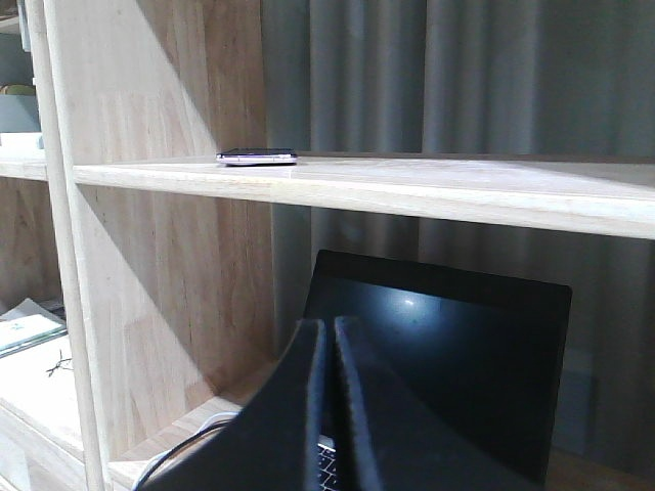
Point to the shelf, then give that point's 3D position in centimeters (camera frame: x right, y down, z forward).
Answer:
[430, 184], at (6.2, -2.8, 31.0)

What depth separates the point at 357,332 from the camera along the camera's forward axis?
10.6cm

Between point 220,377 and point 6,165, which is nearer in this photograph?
point 6,165

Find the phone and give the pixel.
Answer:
[257,155]

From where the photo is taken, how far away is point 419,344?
57.5 centimetres

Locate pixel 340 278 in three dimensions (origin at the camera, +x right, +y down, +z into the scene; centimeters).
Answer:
(1.6, 6.3, 65.0)

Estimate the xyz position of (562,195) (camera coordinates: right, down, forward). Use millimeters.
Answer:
(119, -18, 260)

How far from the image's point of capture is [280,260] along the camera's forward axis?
0.80 m

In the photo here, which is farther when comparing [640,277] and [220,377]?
[220,377]

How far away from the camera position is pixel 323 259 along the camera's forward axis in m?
0.67

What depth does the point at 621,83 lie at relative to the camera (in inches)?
21.79

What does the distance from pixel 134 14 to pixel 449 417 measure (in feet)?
1.78

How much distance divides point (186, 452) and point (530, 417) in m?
0.37

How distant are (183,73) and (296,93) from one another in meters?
0.19

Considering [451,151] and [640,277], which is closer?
[640,277]

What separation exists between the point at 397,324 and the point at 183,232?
28.0 centimetres

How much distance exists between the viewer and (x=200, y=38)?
0.63 m

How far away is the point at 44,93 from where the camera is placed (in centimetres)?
48.9

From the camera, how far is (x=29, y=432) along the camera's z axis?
0.68 meters
